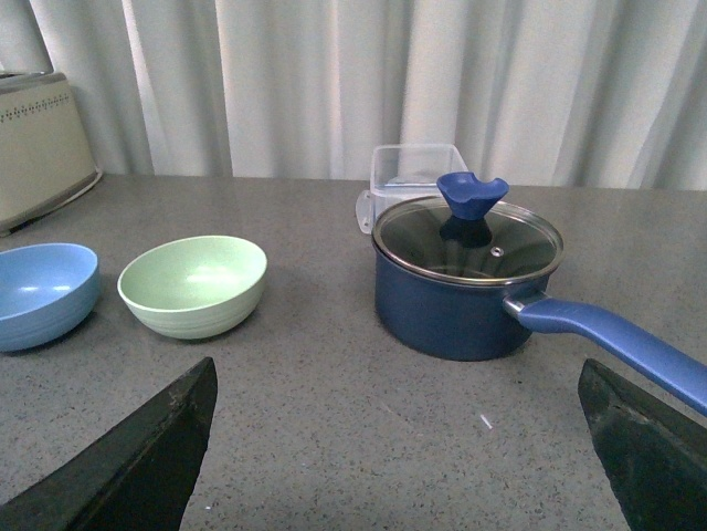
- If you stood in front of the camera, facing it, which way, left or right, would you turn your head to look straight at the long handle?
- Left
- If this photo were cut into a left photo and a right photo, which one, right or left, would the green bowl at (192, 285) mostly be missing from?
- Right
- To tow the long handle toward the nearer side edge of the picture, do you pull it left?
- No
